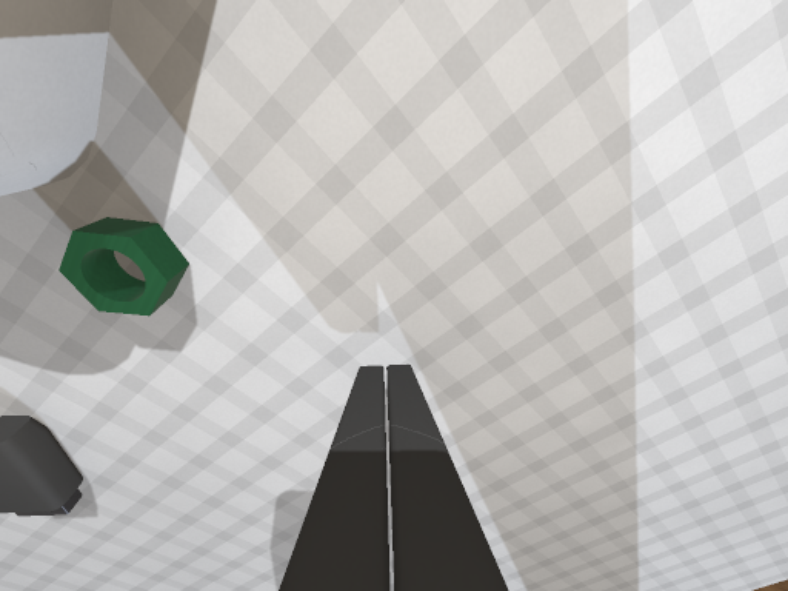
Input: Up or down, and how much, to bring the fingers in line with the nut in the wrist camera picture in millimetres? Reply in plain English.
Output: Viewed through the wrist-mounted camera, the nut is displaced vertically from the gripper's boresight by 31mm up.
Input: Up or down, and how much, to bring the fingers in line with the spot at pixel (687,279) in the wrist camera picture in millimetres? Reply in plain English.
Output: Viewed through the wrist-mounted camera, the spot at pixel (687,279) is displaced vertically from the gripper's boresight by 26mm up.
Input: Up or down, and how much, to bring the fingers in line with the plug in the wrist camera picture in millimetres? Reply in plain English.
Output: Viewed through the wrist-mounted camera, the plug is displaced vertically from the gripper's boresight by 30mm down.
